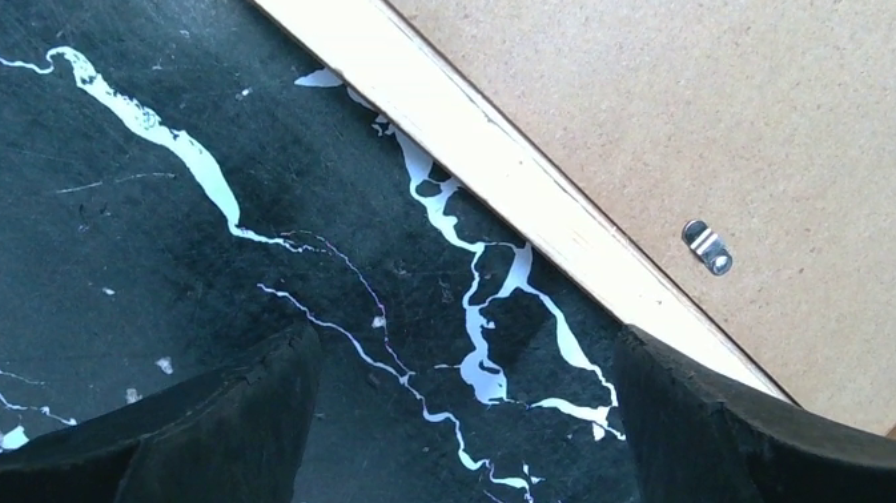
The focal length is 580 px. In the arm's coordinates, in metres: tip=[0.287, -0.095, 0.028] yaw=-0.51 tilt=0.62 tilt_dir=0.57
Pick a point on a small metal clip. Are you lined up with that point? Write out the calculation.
Small metal clip: at (700, 237)
Going straight down, the gripper lands at: (449, 315)
Gap right in the picture ≈ 0.072 m
Gap up in the picture ≈ 0.019 m
Picture right, in the arm's axes = (cos(yaw), sin(yaw)) = (cos(-0.51), sin(-0.51)) = (0.873, -0.488)
Picture up, in the arm's axes = (-sin(yaw), cos(yaw)) = (0.488, 0.873)
Move = gap right × picture right + gap up × picture up = 0.072 × (0.873, -0.488) + 0.019 × (0.488, 0.873) = (0.072, -0.019) m
Goal = tip + move = (0.287, -0.095) + (0.072, -0.019) = (0.359, -0.114) m
Distance to move = √(0.072² + (-0.019)²) = 0.074 m
Lined up (within 0.02 m)? 0.074 ≥ 0.02, so no
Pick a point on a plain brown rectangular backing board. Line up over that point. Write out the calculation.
Plain brown rectangular backing board: at (783, 91)
Going straight down, the gripper lands at: (449, 315)
Gap right in the picture ≈ 0.092 m
Gap up in the picture ≈ 0.059 m
Picture right, in the arm's axes = (cos(yaw), sin(yaw)) = (cos(-0.51), sin(-0.51)) = (0.873, -0.488)
Picture up, in the arm's axes = (-sin(yaw), cos(yaw)) = (0.488, 0.873)
Move = gap right × picture right + gap up × picture up = 0.092 × (0.873, -0.488) + 0.059 × (0.488, 0.873) = (0.109, 0.007) m
Goal = tip + move = (0.287, -0.095) + (0.109, 0.007) = (0.396, -0.088) m
Distance to move = √(0.109² + 0.007²) = 0.109 m
Lined up before the move (within 0.02 m)? 0.109 ≥ 0.02, so no
